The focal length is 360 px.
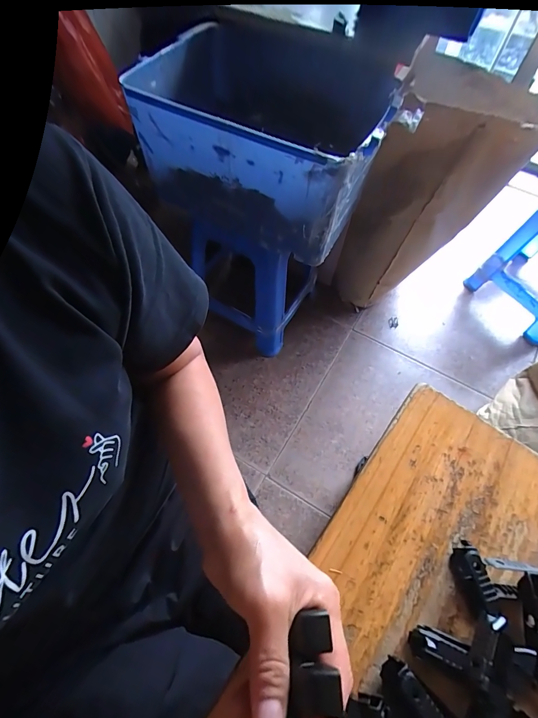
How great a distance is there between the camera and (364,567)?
0.268m

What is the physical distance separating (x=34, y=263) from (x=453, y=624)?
1.146 ft

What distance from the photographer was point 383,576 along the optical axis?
10.43 inches

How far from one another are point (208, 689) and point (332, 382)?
937 mm

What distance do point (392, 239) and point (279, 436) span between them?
27.80 inches

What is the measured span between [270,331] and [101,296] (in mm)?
926

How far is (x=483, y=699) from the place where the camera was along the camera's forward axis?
205mm

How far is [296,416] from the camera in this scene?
1.115 meters

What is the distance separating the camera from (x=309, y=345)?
1234 millimetres

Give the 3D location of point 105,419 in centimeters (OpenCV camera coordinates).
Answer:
(-10.9, 4.0, 23.6)

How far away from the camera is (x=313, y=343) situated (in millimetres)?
1238

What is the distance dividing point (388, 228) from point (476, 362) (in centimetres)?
56.2

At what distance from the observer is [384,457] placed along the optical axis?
30.8cm

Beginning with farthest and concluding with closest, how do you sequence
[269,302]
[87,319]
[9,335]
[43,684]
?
[269,302] → [43,684] → [87,319] → [9,335]

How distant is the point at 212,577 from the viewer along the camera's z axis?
226 millimetres

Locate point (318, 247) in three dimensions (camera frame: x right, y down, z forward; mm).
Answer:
(107, -239, 765)

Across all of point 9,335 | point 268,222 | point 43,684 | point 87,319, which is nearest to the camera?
point 9,335

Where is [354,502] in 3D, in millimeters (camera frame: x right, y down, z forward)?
(69, 116, 289)

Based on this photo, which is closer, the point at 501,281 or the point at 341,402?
the point at 341,402

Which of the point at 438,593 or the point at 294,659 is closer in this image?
the point at 294,659

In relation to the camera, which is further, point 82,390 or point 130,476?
point 130,476

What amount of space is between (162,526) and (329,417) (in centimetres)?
80.7

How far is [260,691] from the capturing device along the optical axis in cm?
17.6
